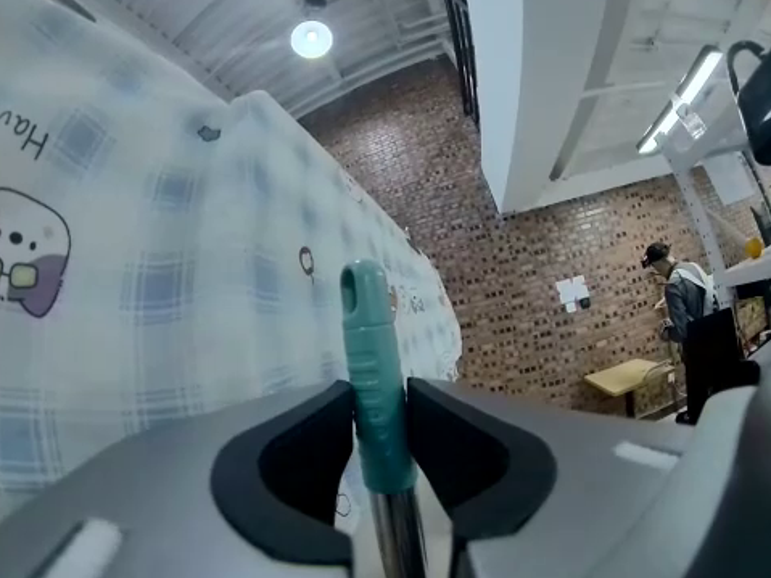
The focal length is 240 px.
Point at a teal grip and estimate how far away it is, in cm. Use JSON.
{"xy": [369, 332], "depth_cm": 10.2}
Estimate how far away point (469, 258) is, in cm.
228.9
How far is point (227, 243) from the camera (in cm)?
14.0
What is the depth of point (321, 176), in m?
0.294
